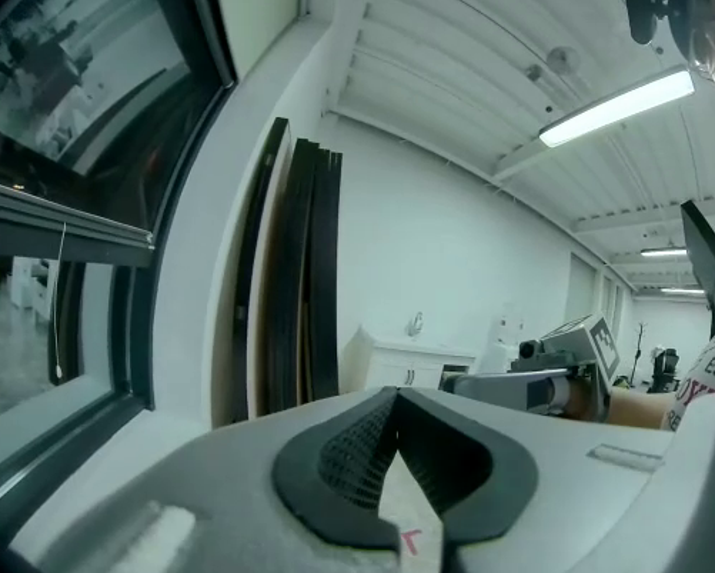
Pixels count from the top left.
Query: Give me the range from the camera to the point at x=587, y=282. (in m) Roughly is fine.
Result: About 2.62 meters.
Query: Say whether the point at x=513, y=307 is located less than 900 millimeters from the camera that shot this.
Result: no
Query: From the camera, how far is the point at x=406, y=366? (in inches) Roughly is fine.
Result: Depth: 59 inches.
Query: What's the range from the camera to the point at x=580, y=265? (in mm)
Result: Roughly 2556 millimeters from the viewpoint.
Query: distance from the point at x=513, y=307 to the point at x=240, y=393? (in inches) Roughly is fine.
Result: Straight line: 93 inches.
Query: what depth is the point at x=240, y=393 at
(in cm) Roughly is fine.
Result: Maybe 82 centimeters.
